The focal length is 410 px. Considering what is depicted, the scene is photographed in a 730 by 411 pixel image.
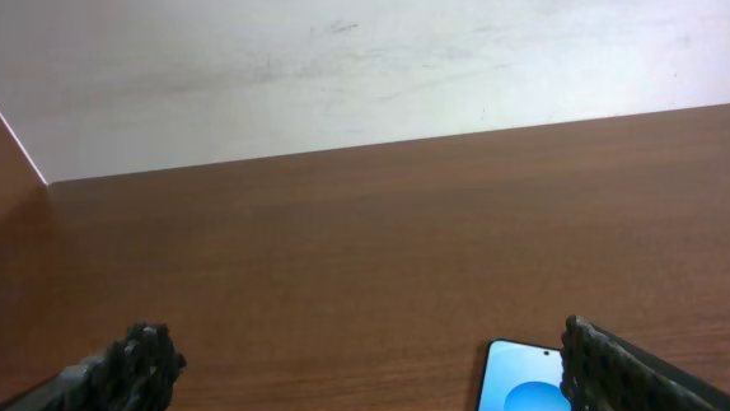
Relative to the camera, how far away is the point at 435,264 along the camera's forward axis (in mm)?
378

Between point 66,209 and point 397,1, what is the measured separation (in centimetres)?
53.3

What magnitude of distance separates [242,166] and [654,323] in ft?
1.76

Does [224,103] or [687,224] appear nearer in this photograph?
[687,224]

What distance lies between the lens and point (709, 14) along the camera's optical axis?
517mm

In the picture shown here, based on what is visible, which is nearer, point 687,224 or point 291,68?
point 687,224

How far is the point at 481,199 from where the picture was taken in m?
0.46

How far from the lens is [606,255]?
35.5 centimetres

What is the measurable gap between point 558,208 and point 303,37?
38.2cm

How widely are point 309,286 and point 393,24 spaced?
0.36 metres

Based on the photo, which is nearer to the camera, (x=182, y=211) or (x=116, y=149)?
(x=182, y=211)

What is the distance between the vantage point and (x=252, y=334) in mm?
335

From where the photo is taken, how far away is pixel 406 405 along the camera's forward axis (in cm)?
26.4

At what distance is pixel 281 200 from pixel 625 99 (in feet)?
1.64

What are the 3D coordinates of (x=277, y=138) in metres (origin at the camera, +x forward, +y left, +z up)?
(0.623, 0.131, 0.102)

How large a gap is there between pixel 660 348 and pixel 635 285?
61 mm

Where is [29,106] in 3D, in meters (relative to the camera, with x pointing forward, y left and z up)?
(0.603, 0.489, 0.145)

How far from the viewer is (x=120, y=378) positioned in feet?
0.25

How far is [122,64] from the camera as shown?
1.870 ft

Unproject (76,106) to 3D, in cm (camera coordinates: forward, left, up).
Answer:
(60.3, 42.1, 14.5)

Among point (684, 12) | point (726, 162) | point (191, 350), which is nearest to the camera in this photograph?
point (191, 350)

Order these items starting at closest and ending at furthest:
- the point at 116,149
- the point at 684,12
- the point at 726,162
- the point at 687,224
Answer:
the point at 687,224, the point at 726,162, the point at 684,12, the point at 116,149

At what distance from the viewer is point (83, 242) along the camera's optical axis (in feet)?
1.63
